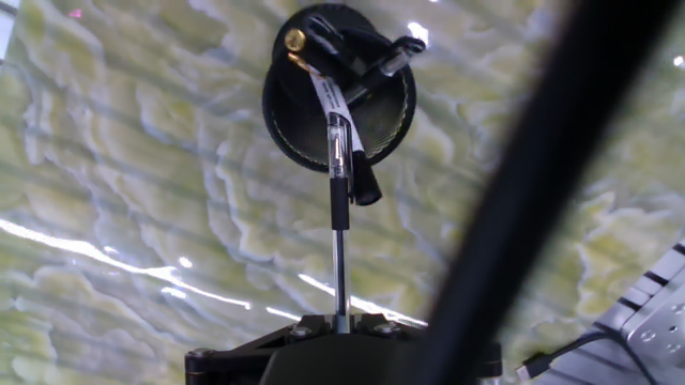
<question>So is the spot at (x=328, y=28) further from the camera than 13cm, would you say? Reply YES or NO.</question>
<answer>YES.</answer>
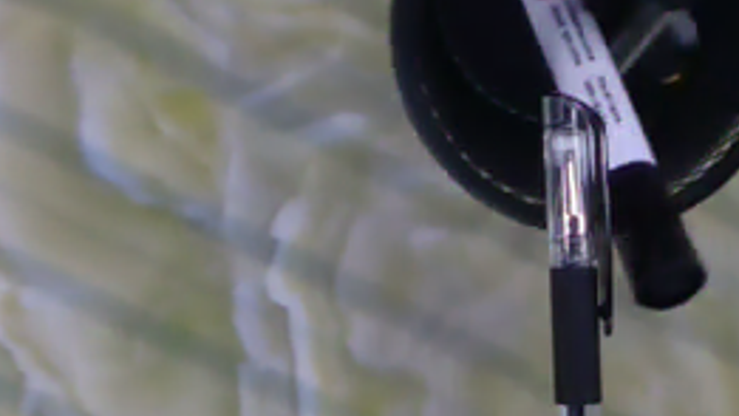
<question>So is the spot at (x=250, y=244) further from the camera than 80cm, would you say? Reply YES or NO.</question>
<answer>NO.</answer>
